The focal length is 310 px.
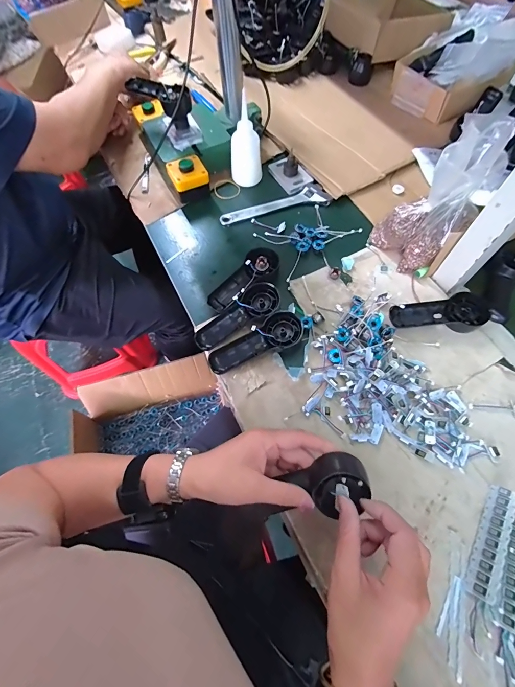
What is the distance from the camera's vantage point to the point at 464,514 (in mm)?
391

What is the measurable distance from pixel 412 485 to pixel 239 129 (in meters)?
0.67

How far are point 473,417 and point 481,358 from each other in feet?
0.32

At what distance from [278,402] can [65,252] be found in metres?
0.62

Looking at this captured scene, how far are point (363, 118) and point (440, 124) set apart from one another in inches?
7.10

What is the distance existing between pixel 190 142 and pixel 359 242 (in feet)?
1.36

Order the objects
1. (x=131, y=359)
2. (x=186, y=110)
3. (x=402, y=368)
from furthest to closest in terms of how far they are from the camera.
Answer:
(x=131, y=359)
(x=186, y=110)
(x=402, y=368)

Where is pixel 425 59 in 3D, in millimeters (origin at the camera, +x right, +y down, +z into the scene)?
(412, -697, 767)

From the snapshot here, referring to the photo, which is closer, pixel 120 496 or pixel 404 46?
pixel 120 496

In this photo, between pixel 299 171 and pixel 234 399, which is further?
pixel 299 171

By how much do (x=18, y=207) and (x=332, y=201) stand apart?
619 millimetres

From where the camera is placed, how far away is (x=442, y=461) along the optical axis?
415 mm

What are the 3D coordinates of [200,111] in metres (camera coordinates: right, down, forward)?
(-0.131, -0.528, 0.711)

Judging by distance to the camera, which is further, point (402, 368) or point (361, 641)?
point (402, 368)

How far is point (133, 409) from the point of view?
38.31 inches

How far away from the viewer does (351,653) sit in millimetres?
251

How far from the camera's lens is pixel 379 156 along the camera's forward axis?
719 millimetres

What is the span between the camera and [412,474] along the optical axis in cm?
41.6

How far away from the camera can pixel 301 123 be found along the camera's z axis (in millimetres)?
782

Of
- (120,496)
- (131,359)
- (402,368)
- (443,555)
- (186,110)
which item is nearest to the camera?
(120,496)

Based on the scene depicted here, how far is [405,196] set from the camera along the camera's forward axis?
0.66 metres

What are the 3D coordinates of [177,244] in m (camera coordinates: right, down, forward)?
(-0.158, -0.195, 0.616)

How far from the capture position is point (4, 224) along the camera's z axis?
604 mm
